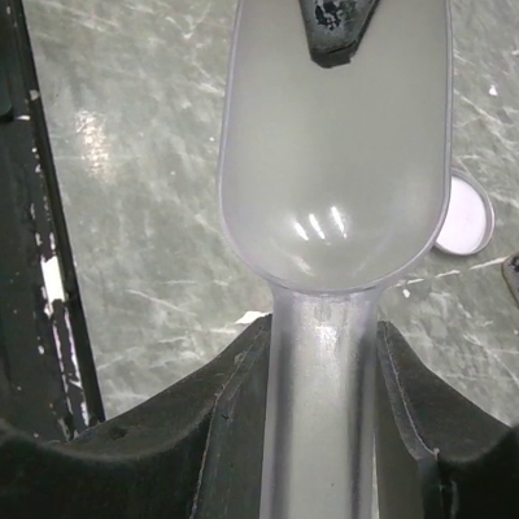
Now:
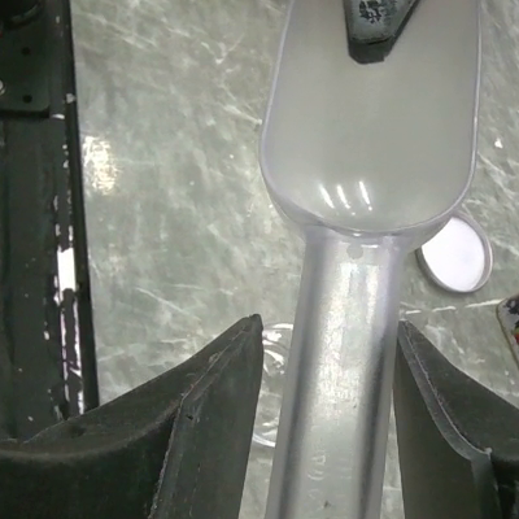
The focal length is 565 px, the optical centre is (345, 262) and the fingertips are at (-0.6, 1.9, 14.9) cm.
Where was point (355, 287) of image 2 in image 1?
[326, 346]
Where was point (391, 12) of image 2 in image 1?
[351, 15]
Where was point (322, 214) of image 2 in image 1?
[286, 274]
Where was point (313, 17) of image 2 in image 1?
[265, 23]
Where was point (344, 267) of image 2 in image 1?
[314, 329]
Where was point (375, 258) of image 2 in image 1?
[344, 316]
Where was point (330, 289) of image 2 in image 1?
[302, 349]
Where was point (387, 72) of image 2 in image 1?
[353, 77]
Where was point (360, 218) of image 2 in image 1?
[325, 277]
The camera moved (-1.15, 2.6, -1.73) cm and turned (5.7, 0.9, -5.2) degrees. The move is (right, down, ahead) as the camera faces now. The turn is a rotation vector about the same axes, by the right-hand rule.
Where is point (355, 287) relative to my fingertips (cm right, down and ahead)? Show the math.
Same point in image 1: (326, 346)
Lens distortion: small
With the camera's turn undone = (326, 346) rotated by (-5.7, -0.9, 5.2) degrees = (306, 402)
Parallax in y = 402 - 287 = 115 px
Pixels from centre = 402 - 262 = 140 px
Depth = (focal length · move down - pixels from centre · move ahead) / parallax = (565 · 2.6 - 140 · (-1.73)) / 115 = (1469 - (-242.2)) / 115 = 1711.2 / 115 = 14.9 cm
Right of the camera = (x - centre x) · depth / focal length = (355 - 345) · 14.9 / 565 = 0.3 cm
Down from the camera = (y - centre y) · depth / focal length = (287 - 262) · 14.9 / 565 = 0.7 cm
Offset = (right, down, depth) - fingertips = (0.3, 0.7, 14.9) - (-0.6, 1.9, 14.9) = (0.9, -1.2, 0.0) cm
Between the fingers? maybe
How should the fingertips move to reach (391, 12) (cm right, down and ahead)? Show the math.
Same point in image 1: (351, 15)
Lens distortion: small
With the camera's turn undone = (351, 15) rotated by (-5.7, -0.9, 5.2) degrees = (361, 80)
Parallax in y = 80 - 12 = 68 px
Pixels from centre = 80 - 262 = -182 px
Depth = (focal length · move down - pixels from centre · move ahead) / parallax = (565 · 2.6 - (-182) · (-1.73)) / 68 = (1469 - 314.86) / 68 = 1154.14 / 68 = 17.0 cm
Right of the camera = (x - centre x) · depth / focal length = (391 - 345) · 17.0 / 565 = 1.4 cm
Down from the camera = (y - centre y) · depth / focal length = (12 - 262) · 17.0 / 565 = -7.5 cm
Offset = (right, down, depth) - fingertips = (1.4, -7.5, 17.0) - (-0.6, 1.9, 14.9) = (2.0, -9.4, 2.1) cm
Between the fingers? no
